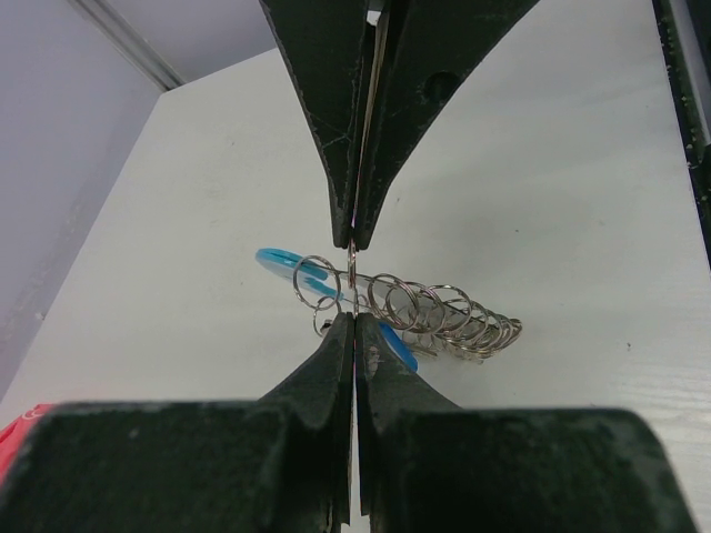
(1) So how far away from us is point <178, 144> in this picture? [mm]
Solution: Its depth is about 620 mm.
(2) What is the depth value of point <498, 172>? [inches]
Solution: About 13.5 in from the camera.
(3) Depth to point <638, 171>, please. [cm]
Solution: 29.1 cm, roughly.
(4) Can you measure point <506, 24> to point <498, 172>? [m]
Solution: They're about 0.280 m apart.
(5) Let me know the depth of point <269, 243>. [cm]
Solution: 42.6 cm, roughly.
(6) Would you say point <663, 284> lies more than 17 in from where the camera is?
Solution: No.
